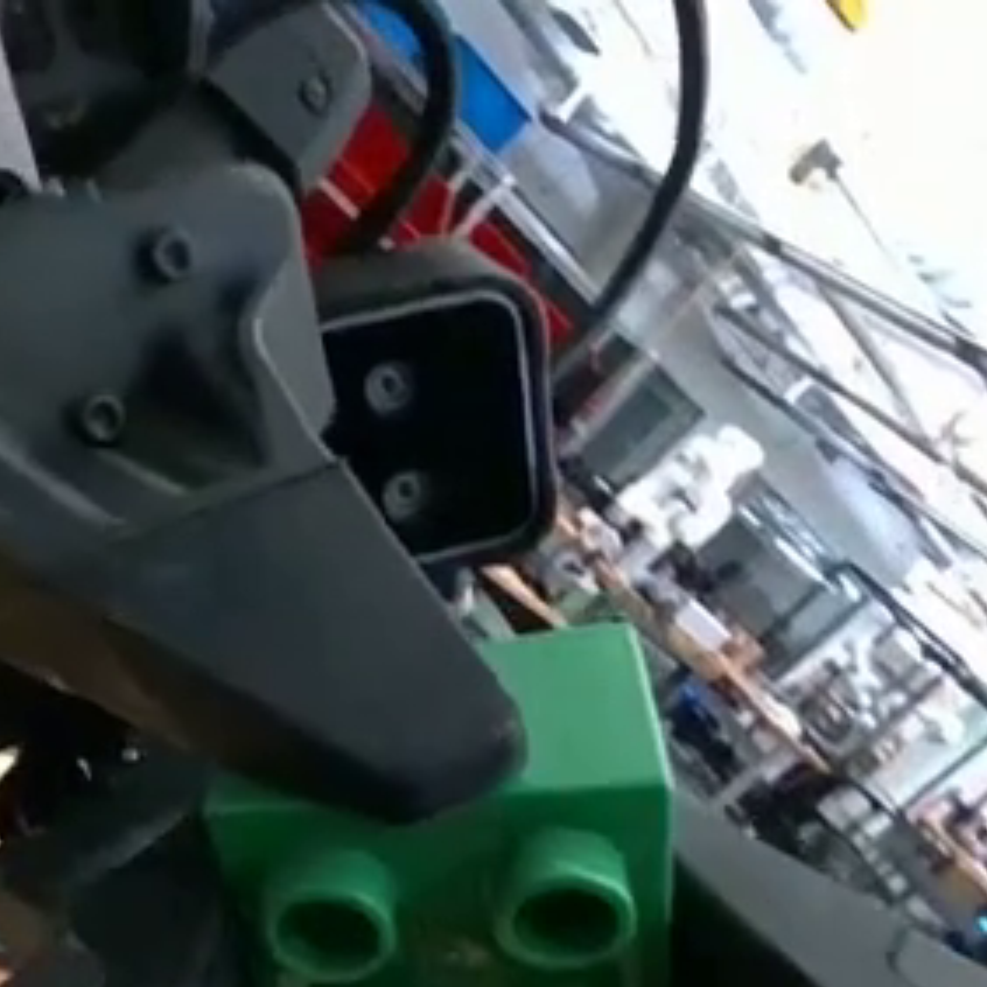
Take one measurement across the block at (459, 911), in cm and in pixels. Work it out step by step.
Real size ≈ 3.0 cm
Edge pixels: (268, 966), (668, 851)
Apparent size = √((668 − 268)² + (966 − 851)²) = 416 px
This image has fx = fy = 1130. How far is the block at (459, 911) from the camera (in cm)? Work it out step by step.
Depth = focal length × real size / apparent size = 1130 × 3.0 / 416 = 8.1 cm
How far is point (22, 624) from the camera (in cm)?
9.8
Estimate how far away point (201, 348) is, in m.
0.111
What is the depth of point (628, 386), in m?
4.390
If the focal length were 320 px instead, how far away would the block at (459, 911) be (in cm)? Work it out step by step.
Depth = focal length × real size / apparent size = 320 × 3.0 / 416 = 2.3 cm
